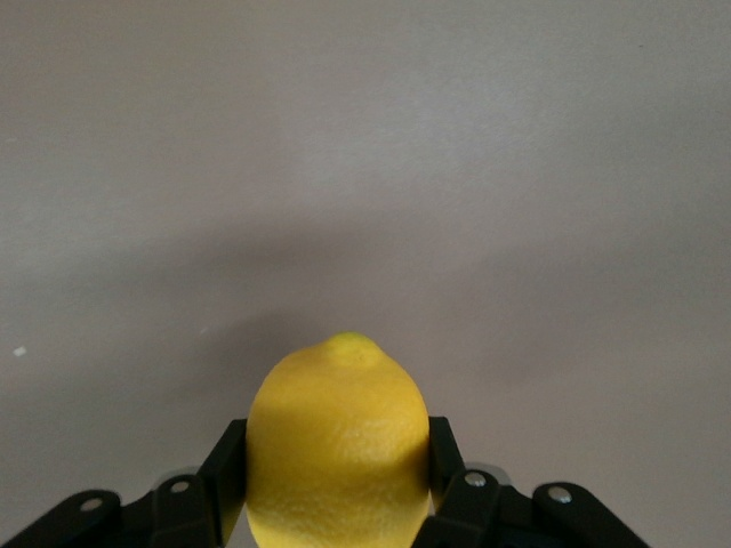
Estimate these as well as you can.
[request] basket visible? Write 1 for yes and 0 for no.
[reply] 0
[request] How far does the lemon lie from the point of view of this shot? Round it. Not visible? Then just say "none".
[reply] Maybe 13 cm.
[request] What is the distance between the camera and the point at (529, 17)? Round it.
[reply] I'd estimate 25 cm.
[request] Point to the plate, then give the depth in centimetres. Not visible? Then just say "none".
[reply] none
